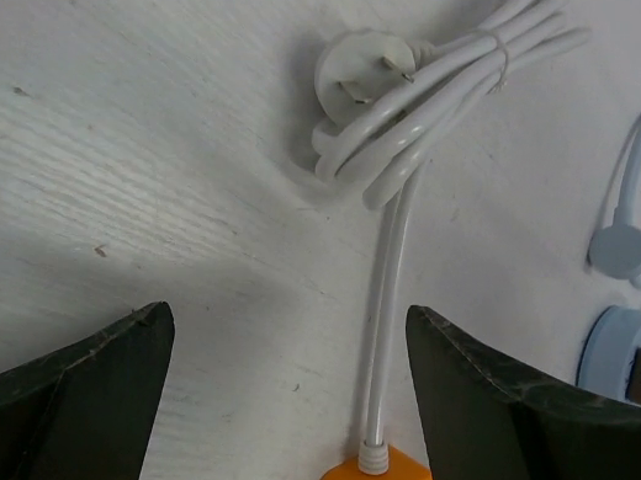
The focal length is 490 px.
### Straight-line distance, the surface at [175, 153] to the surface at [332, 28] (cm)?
8.1 cm

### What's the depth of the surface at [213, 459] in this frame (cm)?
17.3 cm

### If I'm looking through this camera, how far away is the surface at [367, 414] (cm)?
21.9 cm

